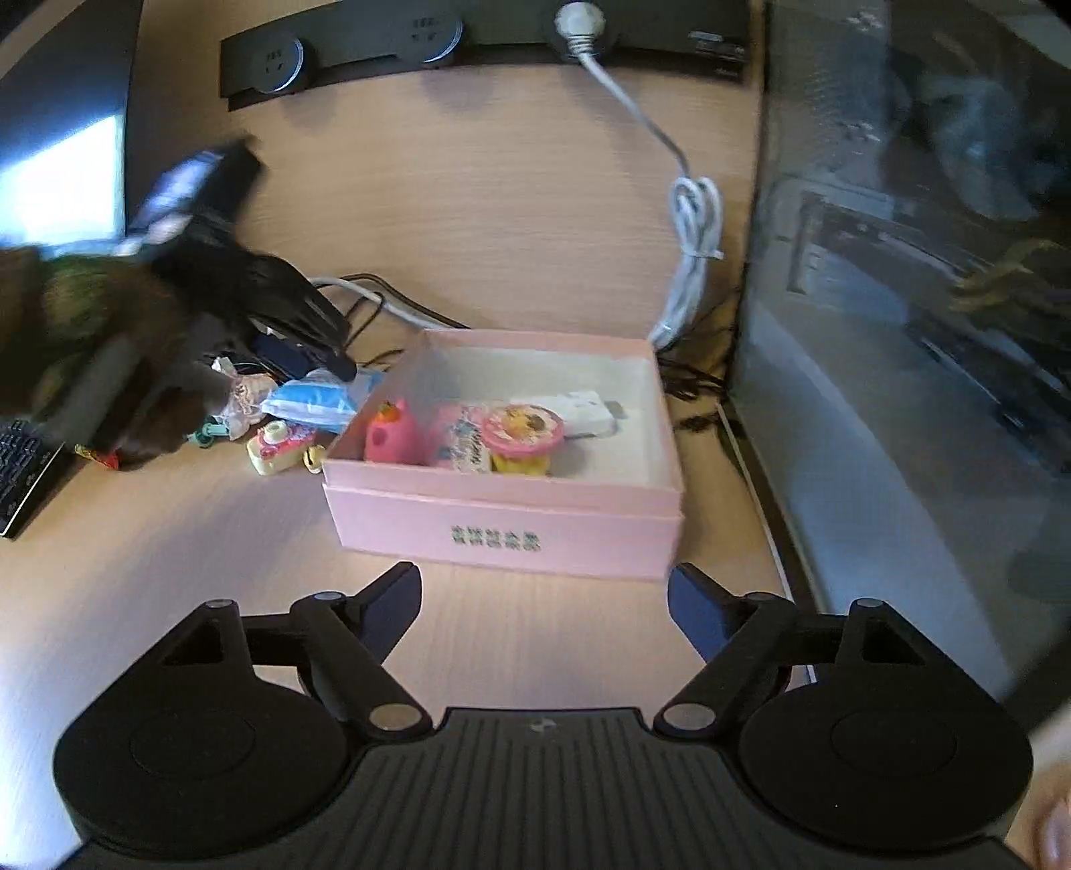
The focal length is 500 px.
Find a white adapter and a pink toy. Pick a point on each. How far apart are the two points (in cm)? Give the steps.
White adapter: pixel (582, 412), depth ≈ 39.9 cm
Pink toy: pixel (391, 436), depth ≈ 29.5 cm
Difference across the image ≈ 12.5 cm
Depth difference = 39.9 - 29.5 = 10.4 cm
Straight-line distance = sqrt(difference across the image^2 + depth difference^2) = sqrt(12.5^2 + 10.4^2) = 16.3 cm
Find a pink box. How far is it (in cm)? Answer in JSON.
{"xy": [509, 529], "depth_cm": 26.5}
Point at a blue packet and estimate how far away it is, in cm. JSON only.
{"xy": [314, 399], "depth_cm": 34.9}
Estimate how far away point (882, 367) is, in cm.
18.0
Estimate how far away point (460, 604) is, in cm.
26.7
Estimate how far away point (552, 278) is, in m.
0.44
